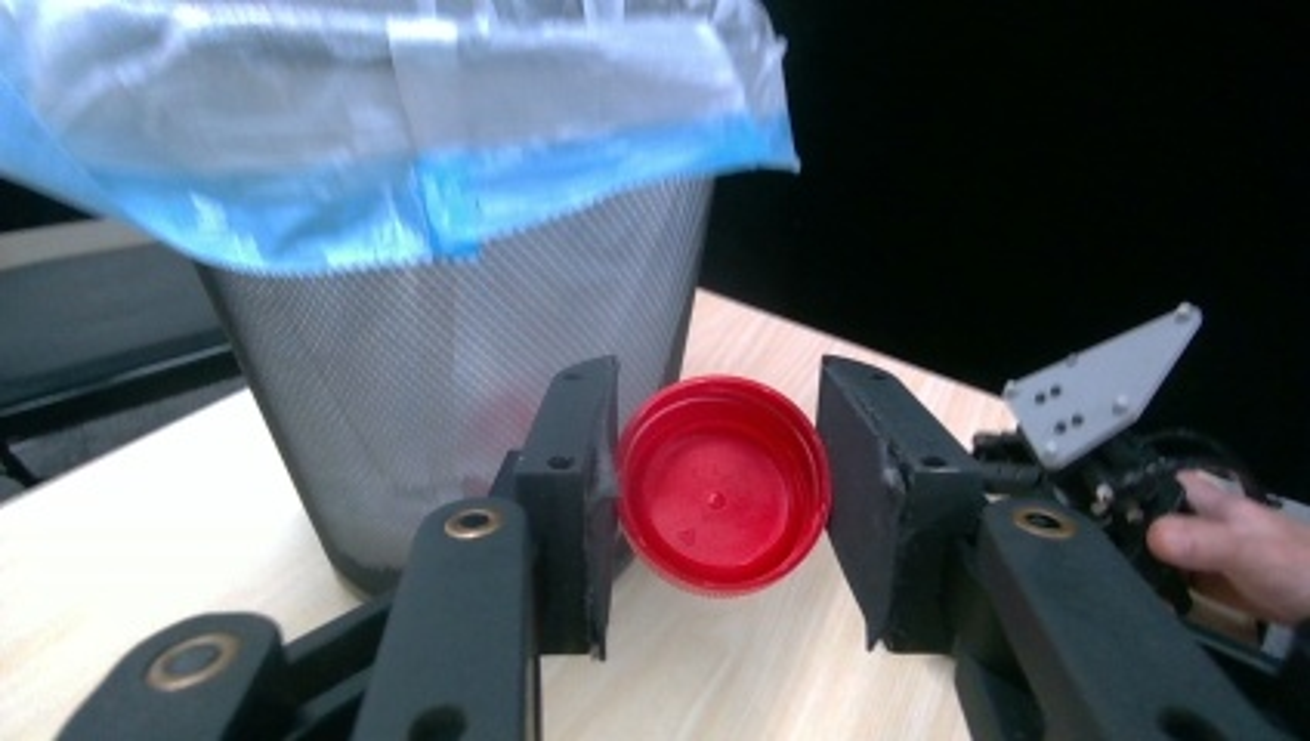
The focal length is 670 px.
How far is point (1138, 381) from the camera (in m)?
0.28
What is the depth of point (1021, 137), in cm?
109.4
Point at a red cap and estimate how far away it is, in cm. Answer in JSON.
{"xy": [718, 483], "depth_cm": 9.7}
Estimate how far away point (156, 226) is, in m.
0.16
